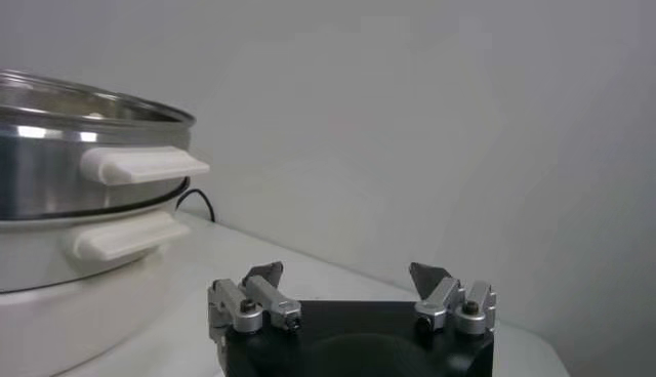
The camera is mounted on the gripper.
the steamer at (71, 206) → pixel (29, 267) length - 5.1 centimeters.
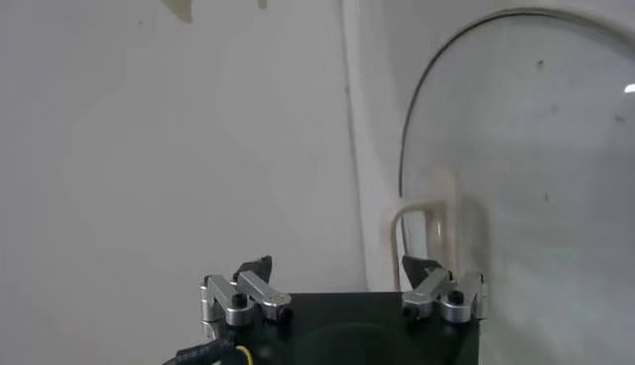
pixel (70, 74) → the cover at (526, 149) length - 61.7 centimeters.
